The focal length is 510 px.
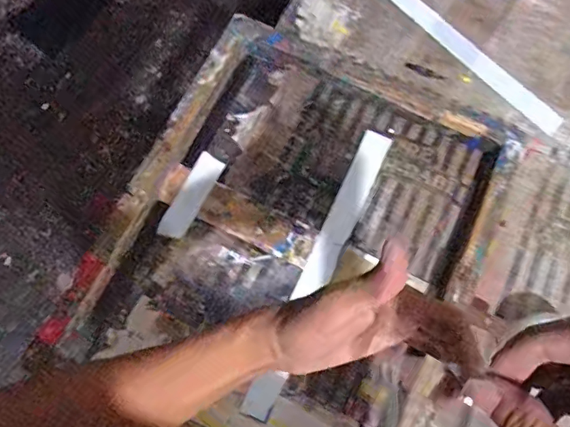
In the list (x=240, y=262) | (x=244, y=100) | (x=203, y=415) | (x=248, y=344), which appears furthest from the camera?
(x=244, y=100)

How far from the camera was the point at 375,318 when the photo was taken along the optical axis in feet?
1.113

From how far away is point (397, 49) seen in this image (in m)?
0.782

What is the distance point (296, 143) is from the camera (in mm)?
743

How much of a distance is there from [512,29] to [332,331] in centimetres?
68.9

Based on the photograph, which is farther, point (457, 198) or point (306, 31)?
point (306, 31)

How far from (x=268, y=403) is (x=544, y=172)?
0.499 meters

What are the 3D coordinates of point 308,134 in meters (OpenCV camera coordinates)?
(0.034, -0.117, 0.748)

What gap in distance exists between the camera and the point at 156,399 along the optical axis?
1.111 feet

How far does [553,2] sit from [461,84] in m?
0.243

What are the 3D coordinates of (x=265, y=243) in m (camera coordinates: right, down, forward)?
(-0.027, 0.041, 0.690)

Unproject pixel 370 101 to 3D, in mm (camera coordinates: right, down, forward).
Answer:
(129, -168, 760)

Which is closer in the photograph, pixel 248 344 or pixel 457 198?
pixel 248 344

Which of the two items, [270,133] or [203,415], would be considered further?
[270,133]

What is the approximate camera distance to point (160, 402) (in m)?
0.340

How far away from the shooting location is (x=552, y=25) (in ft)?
2.654

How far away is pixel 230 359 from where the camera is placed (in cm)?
34.6

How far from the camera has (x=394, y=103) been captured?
72.2 cm

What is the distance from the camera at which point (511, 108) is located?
2.495 ft

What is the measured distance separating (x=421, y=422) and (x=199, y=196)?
0.401m

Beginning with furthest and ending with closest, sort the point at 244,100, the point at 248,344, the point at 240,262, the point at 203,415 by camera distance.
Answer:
the point at 244,100, the point at 240,262, the point at 203,415, the point at 248,344

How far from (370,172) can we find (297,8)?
296mm

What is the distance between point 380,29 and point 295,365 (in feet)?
1.973
